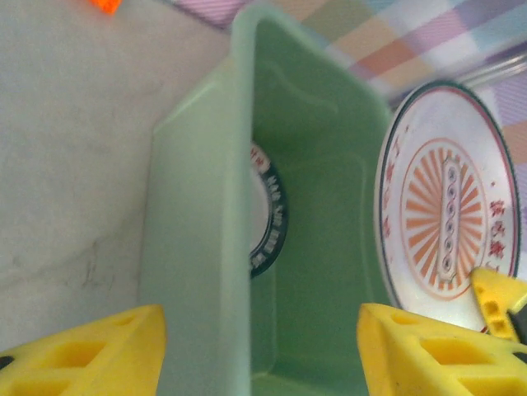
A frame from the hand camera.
The plate seen at (447,205) is the target; the vertical direction the mint-green plastic bin seen at (278,94) needs to travel in the image is down.
depth from camera, the plate seen at (447,205) vs the mint-green plastic bin seen at (278,94): closer
Horizontal move in the image needed to bring the mint-green plastic bin seen at (278,94) to the plate seen at (447,205): right.
